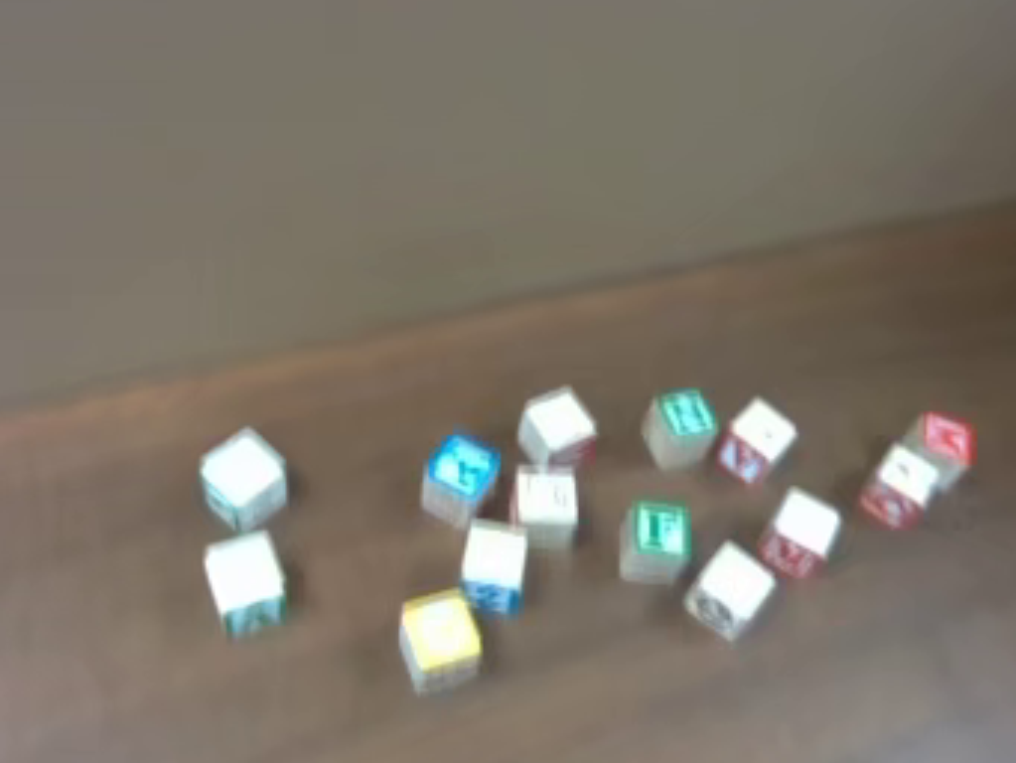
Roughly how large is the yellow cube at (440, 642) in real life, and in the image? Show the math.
Actual span ≈ 4.3 cm
Endpoints: (427, 596), (452, 685)
Apparent span = √((452 − 427)² + (685 − 596)²) = 92 px
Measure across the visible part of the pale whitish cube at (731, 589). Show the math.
Actual span ≈ 3.9 cm
Endpoints: (709, 623), (752, 559)
Apparent span = √((752 − 709)² + (623 − 559)²) = 77 px
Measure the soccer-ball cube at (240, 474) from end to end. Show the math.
Actual span ≈ 4.3 cm
Endpoints: (221, 444), (267, 517)
Apparent span = √((267 − 221)² + (517 − 444)²) = 86 px
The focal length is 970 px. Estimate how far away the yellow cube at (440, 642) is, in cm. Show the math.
Depth = focal length × actual span / apparent span = 970 × 4.3 / 92 = 45.3 cm
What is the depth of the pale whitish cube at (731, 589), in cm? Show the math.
Depth = focal length × actual span / apparent span = 970 × 3.9 / 77 = 49.1 cm
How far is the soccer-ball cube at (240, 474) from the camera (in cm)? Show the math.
Depth = focal length × actual span / apparent span = 970 × 4.3 / 86 = 48.5 cm
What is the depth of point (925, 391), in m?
0.618
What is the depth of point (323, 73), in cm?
42.5
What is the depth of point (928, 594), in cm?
53.3
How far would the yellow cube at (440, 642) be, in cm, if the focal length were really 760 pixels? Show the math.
Depth = focal length × actual span / apparent span = 760 × 4.3 / 92 = 35.5 cm
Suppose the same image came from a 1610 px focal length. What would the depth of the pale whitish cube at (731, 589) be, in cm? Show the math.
Depth = focal length × actual span / apparent span = 1610 × 3.9 / 77 = 81.5 cm
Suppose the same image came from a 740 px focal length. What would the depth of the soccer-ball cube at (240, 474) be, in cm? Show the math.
Depth = focal length × actual span / apparent span = 740 × 4.3 / 86 = 37.0 cm
